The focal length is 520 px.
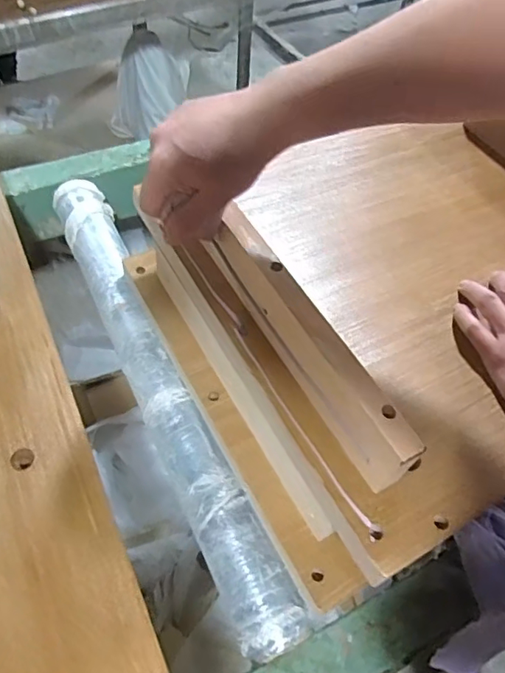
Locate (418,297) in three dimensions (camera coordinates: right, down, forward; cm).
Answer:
(14.7, -3.5, 46.8)

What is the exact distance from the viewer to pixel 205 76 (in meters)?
2.120

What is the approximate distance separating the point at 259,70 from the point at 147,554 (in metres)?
2.228

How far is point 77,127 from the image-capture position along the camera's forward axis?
1664 millimetres

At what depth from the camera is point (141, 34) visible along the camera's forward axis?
4.276 ft

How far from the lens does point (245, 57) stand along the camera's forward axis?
1375 millimetres

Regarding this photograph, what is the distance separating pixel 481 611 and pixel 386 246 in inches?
12.74

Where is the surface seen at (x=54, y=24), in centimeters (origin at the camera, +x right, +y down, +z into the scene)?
(-37.7, -59.5, 96.5)

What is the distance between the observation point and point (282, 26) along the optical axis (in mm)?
2526

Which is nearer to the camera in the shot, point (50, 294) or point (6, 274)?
point (6, 274)

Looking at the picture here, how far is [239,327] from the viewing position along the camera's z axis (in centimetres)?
42.4

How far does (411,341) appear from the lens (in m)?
0.438

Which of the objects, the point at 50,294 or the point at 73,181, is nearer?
the point at 73,181

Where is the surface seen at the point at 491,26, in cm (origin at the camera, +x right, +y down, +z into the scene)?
(12.7, -16.5, 27.4)

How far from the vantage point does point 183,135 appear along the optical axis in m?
0.343

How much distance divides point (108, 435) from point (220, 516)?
52.4 centimetres

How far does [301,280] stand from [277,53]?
221.1 centimetres

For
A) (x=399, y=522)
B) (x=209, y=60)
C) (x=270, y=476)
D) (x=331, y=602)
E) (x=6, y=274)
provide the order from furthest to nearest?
1. (x=209, y=60)
2. (x=6, y=274)
3. (x=270, y=476)
4. (x=331, y=602)
5. (x=399, y=522)

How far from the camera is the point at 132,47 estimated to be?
1304 mm

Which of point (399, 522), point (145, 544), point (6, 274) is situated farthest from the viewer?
point (145, 544)

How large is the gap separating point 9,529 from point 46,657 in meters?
0.096

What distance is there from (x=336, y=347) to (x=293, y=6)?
270.5cm

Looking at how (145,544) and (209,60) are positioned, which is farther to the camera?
(209,60)
